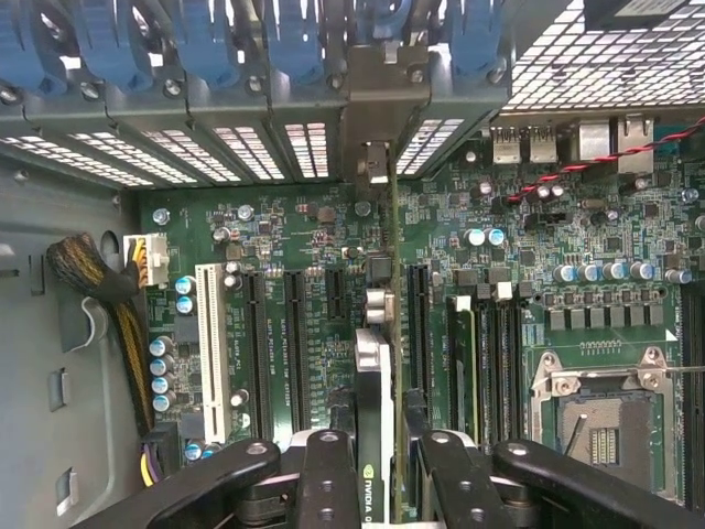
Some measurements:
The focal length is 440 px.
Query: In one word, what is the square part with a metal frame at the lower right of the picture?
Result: Socket
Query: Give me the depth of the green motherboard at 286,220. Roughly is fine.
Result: About 0.22 meters.
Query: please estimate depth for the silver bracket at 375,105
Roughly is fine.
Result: Maybe 0.11 meters.
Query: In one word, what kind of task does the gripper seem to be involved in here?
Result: Assembly
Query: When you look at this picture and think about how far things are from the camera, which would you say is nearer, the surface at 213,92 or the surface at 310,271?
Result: The closer one is the surface at 213,92.
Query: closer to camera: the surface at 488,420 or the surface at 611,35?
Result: The surface at 611,35 is closest.
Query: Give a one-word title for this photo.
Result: Hardware
